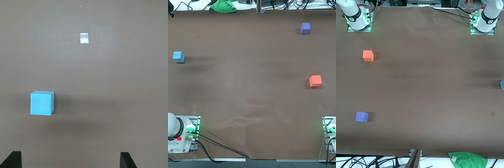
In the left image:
### Which one is farther, camera-wise: pixel 110,145 or the blue block at 42,103?
(a) pixel 110,145 (b) the blue block at 42,103
(a) pixel 110,145

### Kindly provide the distance between the blue block at 42,103 and pixel 7,109.
(a) 307 mm (b) 142 mm (c) 66 mm (d) 666 mm
(b) 142 mm

### Could you estimate how far pixel 7,109 is from the camera?
(a) 376 mm (b) 746 mm (c) 530 mm
(c) 530 mm

